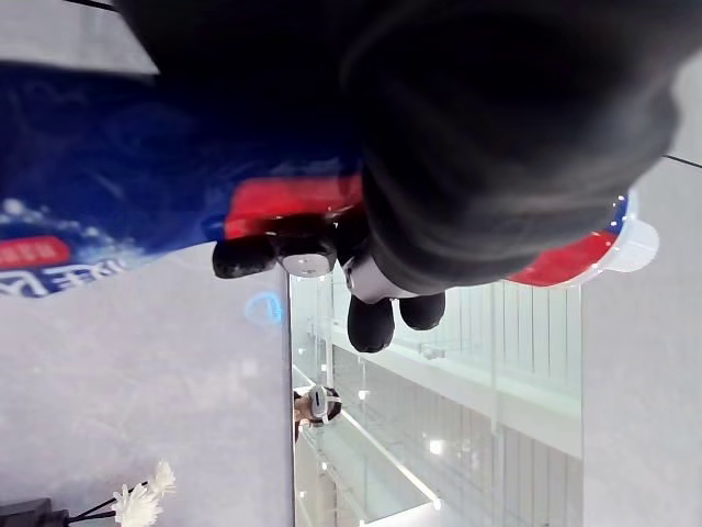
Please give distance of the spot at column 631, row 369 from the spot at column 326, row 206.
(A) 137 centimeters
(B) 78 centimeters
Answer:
(B) 78 centimeters
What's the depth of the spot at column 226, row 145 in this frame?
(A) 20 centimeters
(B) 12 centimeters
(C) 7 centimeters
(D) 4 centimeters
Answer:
(C) 7 centimeters
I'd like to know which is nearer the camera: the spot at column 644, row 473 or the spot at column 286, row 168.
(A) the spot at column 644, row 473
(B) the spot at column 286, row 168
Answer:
(B) the spot at column 286, row 168
